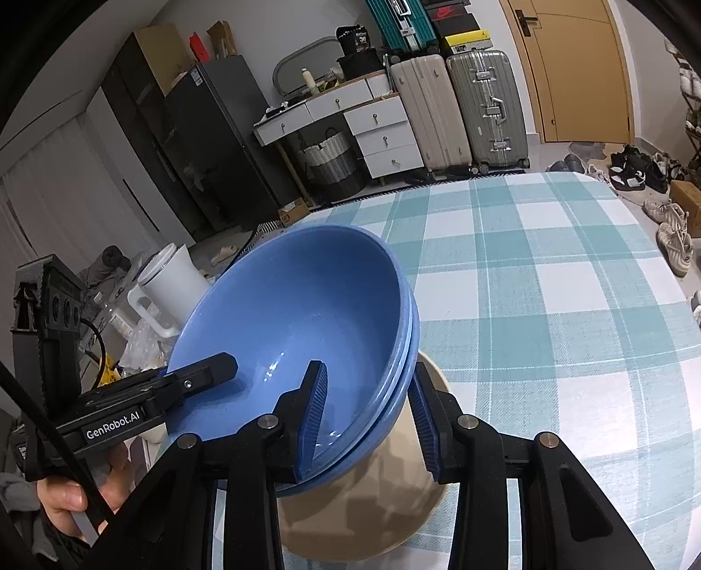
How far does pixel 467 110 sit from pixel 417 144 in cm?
36.7

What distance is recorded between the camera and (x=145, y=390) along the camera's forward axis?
0.125m

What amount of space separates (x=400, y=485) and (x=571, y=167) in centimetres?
162.0

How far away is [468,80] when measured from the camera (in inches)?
40.59

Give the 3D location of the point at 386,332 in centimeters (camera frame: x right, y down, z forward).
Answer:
(2.1, 2.7, 15.6)

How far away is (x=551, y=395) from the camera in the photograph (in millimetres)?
162

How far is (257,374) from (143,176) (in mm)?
3038

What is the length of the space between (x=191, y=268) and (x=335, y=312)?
0.501 meters

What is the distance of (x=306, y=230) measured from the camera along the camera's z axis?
19.6 centimetres

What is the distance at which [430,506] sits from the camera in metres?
0.126

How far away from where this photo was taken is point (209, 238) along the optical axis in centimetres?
258.6

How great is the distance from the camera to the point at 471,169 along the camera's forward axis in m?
1.381

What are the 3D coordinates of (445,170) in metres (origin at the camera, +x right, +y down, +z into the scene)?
(0.550, -0.685, 1.465)

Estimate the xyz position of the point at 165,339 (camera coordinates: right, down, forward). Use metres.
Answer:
(-0.470, 0.130, 0.572)

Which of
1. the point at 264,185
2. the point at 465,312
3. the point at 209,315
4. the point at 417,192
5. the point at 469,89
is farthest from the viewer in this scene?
the point at 264,185

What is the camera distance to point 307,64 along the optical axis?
4.815ft

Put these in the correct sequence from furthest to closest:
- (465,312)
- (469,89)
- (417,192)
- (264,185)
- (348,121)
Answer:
(264,185)
(348,121)
(469,89)
(417,192)
(465,312)

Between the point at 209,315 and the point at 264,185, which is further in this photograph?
the point at 264,185

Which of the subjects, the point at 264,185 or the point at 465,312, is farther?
the point at 264,185

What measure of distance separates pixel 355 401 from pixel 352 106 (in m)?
1.606

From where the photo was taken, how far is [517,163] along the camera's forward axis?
1.266 meters

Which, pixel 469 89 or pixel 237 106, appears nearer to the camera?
pixel 469 89

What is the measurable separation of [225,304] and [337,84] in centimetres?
162.1
